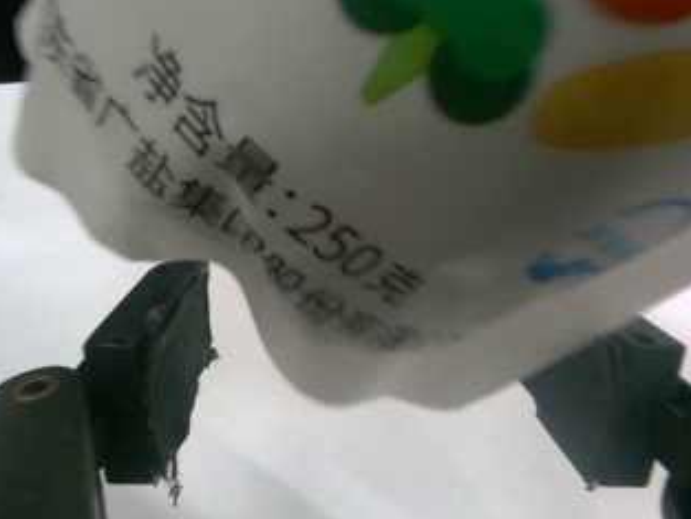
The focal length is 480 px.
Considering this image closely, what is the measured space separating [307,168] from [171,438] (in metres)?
0.047

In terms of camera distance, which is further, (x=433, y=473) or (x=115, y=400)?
(x=433, y=473)

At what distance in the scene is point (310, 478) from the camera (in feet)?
0.464

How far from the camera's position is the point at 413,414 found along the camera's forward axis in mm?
172

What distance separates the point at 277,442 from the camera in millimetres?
148

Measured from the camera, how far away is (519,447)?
17.1 centimetres

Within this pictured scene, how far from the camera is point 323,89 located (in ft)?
0.207

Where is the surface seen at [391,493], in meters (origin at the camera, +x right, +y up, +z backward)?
(0.014, -0.070, -0.144)

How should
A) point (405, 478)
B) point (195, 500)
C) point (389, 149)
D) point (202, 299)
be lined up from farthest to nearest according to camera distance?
point (405, 478) > point (195, 500) > point (202, 299) > point (389, 149)

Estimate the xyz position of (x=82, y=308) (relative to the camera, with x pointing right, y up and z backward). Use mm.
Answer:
(-98, -18, -173)

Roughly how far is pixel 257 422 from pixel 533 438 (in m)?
0.099

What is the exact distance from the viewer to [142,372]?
0.066 metres

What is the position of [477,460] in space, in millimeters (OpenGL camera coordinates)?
(44, -67, -162)

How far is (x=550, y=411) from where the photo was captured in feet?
0.272

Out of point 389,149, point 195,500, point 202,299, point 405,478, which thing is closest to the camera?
point 389,149

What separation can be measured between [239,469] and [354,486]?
34 millimetres

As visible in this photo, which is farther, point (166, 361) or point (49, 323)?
point (49, 323)

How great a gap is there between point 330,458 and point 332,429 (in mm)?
11

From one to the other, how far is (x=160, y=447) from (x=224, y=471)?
7.5 cm

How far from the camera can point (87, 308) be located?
0.570ft

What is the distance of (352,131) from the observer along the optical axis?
0.065 m

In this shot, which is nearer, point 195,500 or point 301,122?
point 301,122

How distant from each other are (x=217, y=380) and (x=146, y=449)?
0.096m
